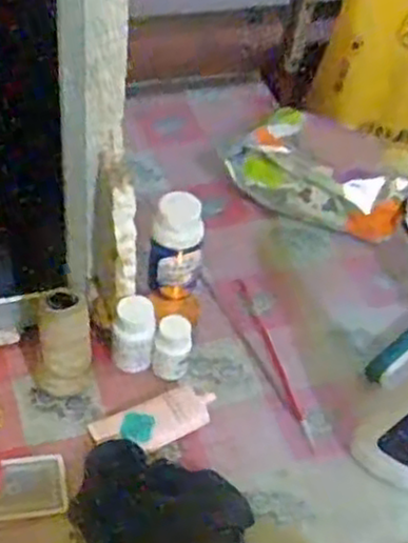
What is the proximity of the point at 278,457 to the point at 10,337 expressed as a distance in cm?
27.7

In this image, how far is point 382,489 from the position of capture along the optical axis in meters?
0.656

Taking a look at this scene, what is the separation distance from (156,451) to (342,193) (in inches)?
15.01

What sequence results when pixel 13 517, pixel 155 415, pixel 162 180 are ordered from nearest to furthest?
pixel 13 517 < pixel 155 415 < pixel 162 180

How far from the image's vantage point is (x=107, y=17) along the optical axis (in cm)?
59.6

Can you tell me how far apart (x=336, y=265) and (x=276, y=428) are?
0.751 ft

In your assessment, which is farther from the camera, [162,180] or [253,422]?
[162,180]

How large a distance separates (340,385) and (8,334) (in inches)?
12.53

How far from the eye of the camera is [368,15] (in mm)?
1023

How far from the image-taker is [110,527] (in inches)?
23.67

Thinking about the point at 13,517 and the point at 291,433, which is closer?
the point at 13,517

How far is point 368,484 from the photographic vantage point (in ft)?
2.157

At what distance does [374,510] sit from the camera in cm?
64.7

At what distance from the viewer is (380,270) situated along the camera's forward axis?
87.5 cm

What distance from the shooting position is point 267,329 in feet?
2.569

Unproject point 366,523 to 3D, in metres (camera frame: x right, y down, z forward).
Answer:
(0.137, 0.213, 0.640)

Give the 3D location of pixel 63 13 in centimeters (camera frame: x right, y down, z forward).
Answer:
(-9.4, -16.8, 54.2)

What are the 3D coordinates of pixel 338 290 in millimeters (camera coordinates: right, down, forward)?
(140, 23, 830)

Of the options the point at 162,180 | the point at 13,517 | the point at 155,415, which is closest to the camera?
the point at 13,517

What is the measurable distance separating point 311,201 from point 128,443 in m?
0.375

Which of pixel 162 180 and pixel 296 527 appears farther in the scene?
pixel 162 180

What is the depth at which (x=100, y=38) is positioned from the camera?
0.606 meters

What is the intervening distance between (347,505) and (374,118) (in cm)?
61.7
